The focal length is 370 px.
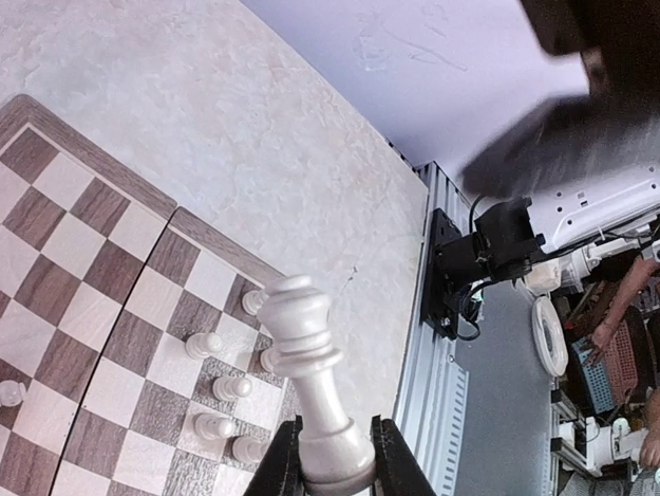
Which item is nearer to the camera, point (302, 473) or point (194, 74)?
point (302, 473)

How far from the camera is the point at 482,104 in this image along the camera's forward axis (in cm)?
53.4

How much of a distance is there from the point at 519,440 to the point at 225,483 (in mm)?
525

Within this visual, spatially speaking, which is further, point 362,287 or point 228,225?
point 362,287

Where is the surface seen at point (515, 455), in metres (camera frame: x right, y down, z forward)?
(0.299, 0.333, 0.486)

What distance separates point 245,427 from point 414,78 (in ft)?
1.74

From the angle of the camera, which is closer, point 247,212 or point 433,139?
point 247,212

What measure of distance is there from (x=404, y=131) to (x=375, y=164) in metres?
0.17

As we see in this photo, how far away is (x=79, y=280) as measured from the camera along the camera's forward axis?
175mm

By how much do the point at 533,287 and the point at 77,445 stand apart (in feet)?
2.80

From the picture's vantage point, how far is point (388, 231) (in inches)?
17.63

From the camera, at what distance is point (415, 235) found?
0.49 m

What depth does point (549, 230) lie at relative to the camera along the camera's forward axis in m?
0.36

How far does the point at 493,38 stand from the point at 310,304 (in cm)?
54.6

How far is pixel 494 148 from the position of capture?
1.928 feet

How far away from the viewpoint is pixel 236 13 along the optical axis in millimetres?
406

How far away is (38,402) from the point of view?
135 millimetres

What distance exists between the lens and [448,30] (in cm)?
46.1

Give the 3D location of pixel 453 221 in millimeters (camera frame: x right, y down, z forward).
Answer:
(203, -44, 592)

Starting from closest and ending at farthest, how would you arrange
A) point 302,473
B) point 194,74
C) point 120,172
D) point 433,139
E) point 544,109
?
point 302,473
point 120,172
point 194,74
point 544,109
point 433,139

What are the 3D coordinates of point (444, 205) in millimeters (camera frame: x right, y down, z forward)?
(186, -69, 590)

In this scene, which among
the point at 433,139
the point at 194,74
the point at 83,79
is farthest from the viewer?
the point at 433,139
